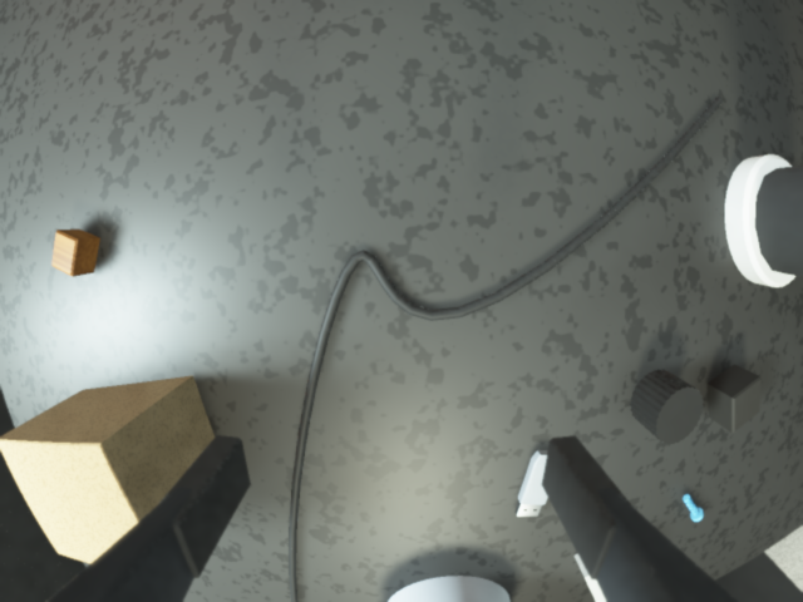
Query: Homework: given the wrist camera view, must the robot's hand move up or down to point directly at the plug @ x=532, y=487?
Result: down
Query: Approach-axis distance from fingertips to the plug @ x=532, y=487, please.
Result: approx. 9.6 cm
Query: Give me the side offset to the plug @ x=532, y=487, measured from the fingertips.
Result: 8.2 cm right
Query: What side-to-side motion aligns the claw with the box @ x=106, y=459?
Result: 12.3 cm left
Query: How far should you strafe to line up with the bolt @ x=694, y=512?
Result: 23.7 cm right
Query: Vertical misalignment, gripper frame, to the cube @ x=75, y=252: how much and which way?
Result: 6.2 cm up
